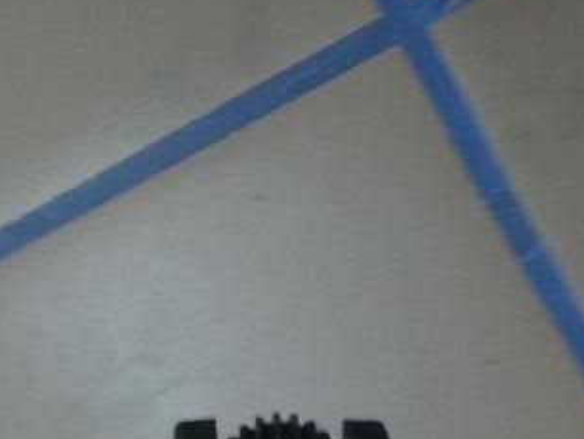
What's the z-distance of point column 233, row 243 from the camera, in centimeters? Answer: About 30.1 centimeters.
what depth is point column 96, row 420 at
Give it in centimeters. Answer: About 32.6 centimeters.
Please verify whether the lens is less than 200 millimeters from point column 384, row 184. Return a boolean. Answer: False
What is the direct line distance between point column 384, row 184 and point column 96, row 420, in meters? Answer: About 0.138 meters.
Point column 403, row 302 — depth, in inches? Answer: About 11.9 inches.
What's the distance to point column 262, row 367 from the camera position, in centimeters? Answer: About 31.4 centimeters.
